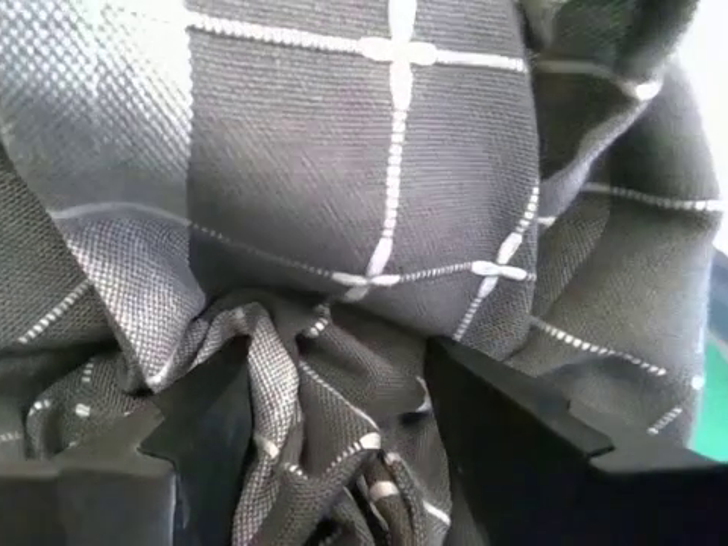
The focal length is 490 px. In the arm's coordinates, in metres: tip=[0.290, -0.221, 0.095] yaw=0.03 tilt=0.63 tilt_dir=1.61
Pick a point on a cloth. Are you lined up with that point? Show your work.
Cloth: at (131, 181)
Going straight down, the gripper lands at: (345, 358)
Gap right in the image ≈ -0.035 m
Gap up in the image ≈ 0.022 m
Image right, in the arm's axes = (cos(yaw), sin(yaw)) = (cos(0.03), sin(0.03)) = (1.000, 0.030)
Image up, in the arm's axes = (-sin(yaw), cos(yaw)) = (-0.030, 1.000)
Move = gap right · image right + gap up · image up = -0.035 · (1.000, 0.030) + 0.022 · (-0.030, 1.000) = (-0.036, 0.021) m
Target = tip + move = (0.290, -0.221) + (-0.036, 0.021) = (0.254, -0.200) m
Distance to move = √((-0.036)² + 0.021²) = 0.042 m
Lined up (within 0.02 m)? 0.042 ≥ 0.02, so no
